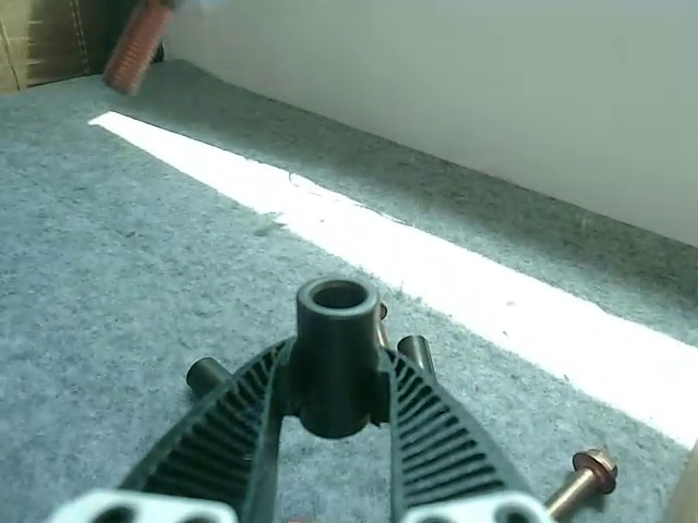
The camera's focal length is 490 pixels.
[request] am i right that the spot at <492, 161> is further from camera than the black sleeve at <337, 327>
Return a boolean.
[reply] True
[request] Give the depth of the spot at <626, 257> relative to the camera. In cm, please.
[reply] That's 38.9 centimetres.
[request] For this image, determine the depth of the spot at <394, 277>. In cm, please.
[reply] It's about 34.6 centimetres away.
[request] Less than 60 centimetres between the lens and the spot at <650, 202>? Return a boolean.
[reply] True
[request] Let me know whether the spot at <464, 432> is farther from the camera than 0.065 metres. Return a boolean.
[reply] True
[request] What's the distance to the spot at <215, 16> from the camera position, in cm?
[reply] It's about 62.5 centimetres away.
